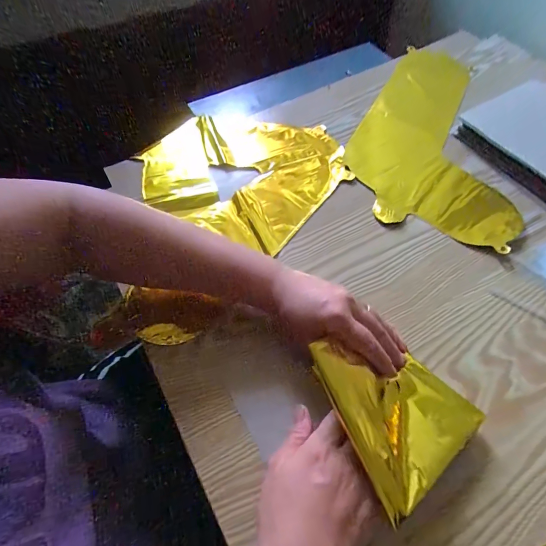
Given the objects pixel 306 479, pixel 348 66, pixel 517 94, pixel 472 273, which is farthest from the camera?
pixel 348 66

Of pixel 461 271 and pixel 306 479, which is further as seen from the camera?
pixel 461 271

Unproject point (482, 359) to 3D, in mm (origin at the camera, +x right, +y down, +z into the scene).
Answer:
(214, 88, 346)

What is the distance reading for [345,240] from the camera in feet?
1.385

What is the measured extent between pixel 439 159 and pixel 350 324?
0.347 m

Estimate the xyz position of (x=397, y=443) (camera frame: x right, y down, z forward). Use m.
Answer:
(0.099, 0.136, 0.270)

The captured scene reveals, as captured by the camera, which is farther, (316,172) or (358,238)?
(316,172)

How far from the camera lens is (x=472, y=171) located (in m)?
0.494

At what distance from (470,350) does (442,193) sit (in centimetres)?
21.8

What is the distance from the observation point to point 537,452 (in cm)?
30.0

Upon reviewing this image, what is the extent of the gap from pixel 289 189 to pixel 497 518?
1.327 feet

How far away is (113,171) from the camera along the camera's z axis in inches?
18.47

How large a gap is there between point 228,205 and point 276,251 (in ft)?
0.308

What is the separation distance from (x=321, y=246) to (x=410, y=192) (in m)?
0.155

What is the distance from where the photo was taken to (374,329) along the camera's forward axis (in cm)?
31.6

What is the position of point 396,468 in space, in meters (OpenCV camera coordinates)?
(0.094, 0.149, 0.258)

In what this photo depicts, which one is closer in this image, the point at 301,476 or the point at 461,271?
the point at 301,476

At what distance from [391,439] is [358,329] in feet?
0.292

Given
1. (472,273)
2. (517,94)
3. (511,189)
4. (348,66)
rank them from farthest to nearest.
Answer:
(348,66)
(517,94)
(511,189)
(472,273)

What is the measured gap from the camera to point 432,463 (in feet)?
0.884

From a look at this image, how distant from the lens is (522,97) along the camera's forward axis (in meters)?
0.546

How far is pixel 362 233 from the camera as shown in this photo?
0.427 metres

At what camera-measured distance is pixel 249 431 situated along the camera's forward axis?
12.04 inches
